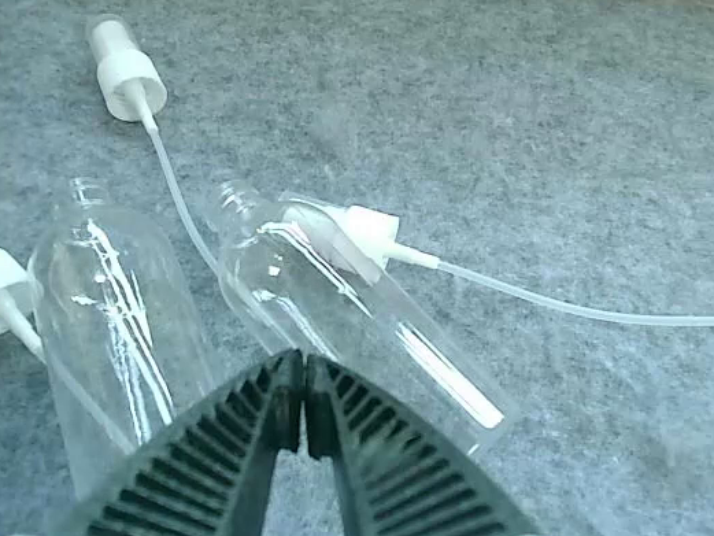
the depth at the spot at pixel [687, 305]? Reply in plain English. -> Estimated at 0.225 metres.
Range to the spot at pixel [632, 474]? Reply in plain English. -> Roughly 0.189 metres from the viewpoint.
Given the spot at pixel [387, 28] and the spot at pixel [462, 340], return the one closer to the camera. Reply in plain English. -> the spot at pixel [462, 340]
